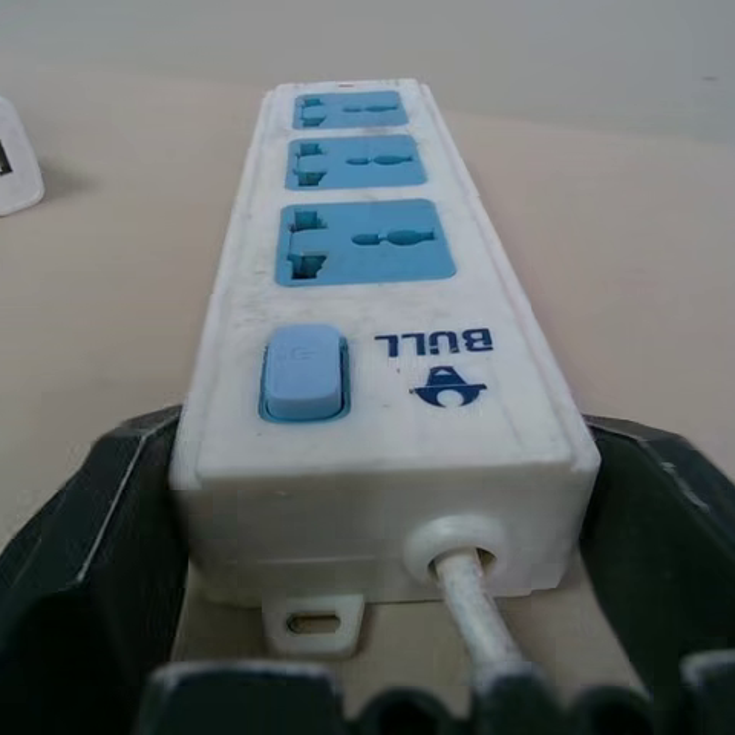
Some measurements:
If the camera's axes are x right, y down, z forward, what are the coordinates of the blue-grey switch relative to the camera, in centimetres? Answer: -0.3, -0.1, 8.4
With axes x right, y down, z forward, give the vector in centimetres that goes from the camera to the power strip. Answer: 0.7, 0.7, 8.0
